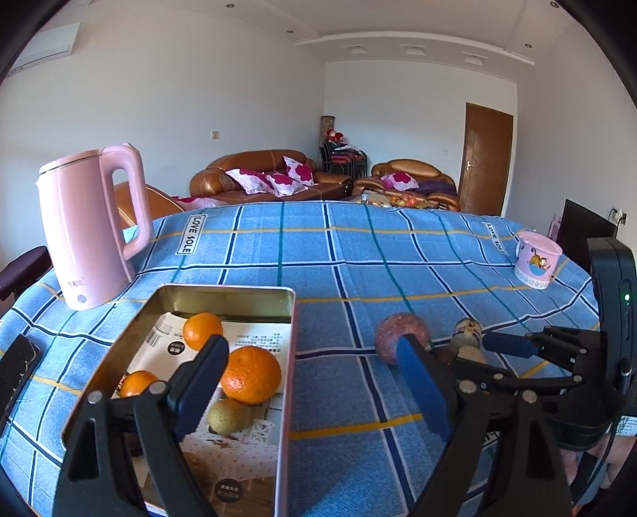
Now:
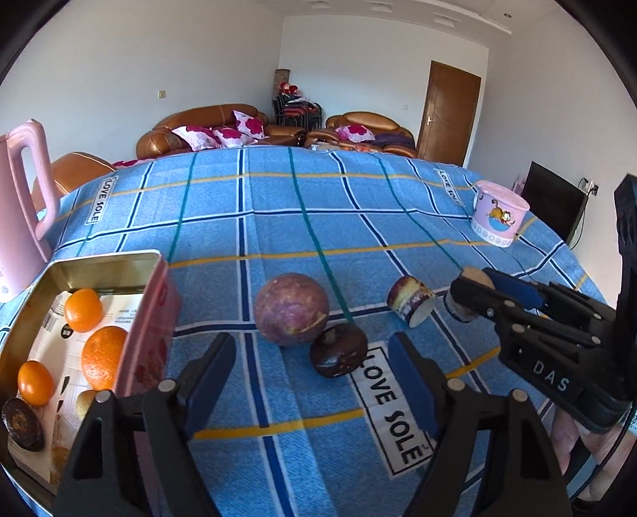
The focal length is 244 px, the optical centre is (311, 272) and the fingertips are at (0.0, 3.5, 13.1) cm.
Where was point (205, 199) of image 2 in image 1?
[299, 247]
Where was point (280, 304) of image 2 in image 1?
[405, 334]
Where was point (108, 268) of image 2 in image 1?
[215, 297]
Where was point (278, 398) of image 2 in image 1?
[393, 401]
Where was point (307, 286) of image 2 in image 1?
[421, 324]
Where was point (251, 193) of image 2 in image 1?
[339, 244]
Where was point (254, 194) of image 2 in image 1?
[343, 246]
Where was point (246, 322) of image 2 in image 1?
[360, 348]
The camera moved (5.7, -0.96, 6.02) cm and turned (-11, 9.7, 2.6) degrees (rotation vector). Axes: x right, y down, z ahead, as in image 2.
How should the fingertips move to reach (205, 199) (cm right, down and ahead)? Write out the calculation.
In image 1: (299, 247)
Lens distortion: too large to triangulate
Depth by eye: about 28.6 cm
Right of the camera: about -13.9 cm
Down from the camera: about -9.5 cm
Offset = (right, down, depth) - fingertips = (-13.9, -9.5, 28.6) - (0.0, 3.5, 13.1) = (-13.9, -13.0, 15.5) cm
Between the fingers? no
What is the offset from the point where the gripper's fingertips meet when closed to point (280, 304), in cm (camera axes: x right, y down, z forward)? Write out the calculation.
In image 1: (405, 334)
Lens distortion: too large to triangulate
Depth by eye: about 13.9 cm
Right of the camera = (x - centre x) * depth / focal length = (280 - 311) * 13.9 / 244 = -1.8 cm
Down from the camera = (y - centre y) * depth / focal length = (304 - 272) * 13.9 / 244 = 1.8 cm
Offset = (right, down, depth) - fingertips = (-1.8, 1.8, 13.9) - (0.0, 3.5, 13.1) = (-1.8, -1.7, 0.8) cm
Between the fingers? maybe
